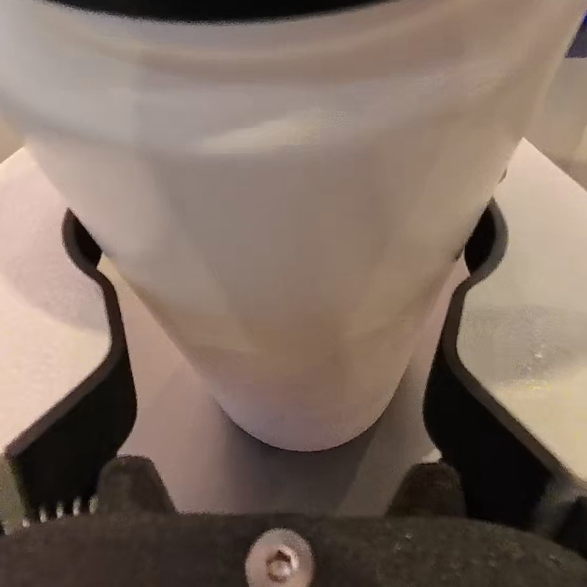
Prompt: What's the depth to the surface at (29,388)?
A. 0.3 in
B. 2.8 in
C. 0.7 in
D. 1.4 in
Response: B

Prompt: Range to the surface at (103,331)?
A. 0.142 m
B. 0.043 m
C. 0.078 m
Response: C

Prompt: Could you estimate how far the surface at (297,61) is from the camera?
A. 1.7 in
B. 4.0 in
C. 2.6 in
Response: A

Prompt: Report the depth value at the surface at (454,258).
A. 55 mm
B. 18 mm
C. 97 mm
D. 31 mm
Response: C

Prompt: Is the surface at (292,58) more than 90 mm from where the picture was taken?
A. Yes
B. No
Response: B

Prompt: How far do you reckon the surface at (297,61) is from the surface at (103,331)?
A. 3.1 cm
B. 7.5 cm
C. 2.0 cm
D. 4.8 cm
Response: D

